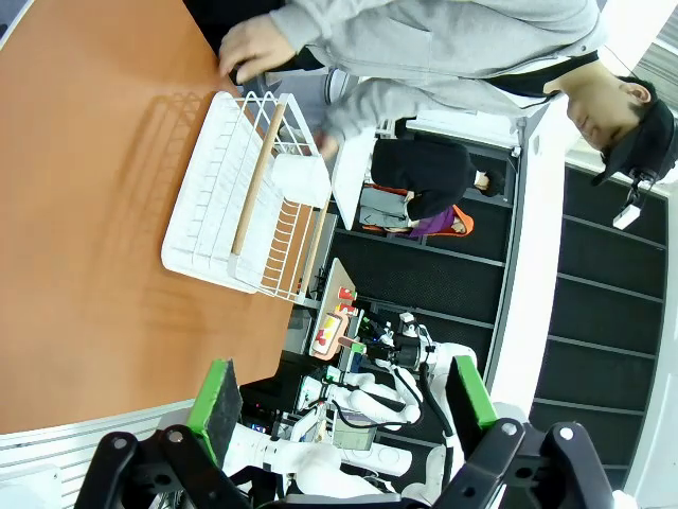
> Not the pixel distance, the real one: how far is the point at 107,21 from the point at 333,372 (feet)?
Around 8.1 feet.
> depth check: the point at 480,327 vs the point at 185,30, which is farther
Probably the point at 480,327.
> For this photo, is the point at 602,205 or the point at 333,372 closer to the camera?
I'd say the point at 333,372.
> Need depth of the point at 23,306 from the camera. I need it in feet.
1.0 feet.
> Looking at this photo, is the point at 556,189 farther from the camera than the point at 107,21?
yep
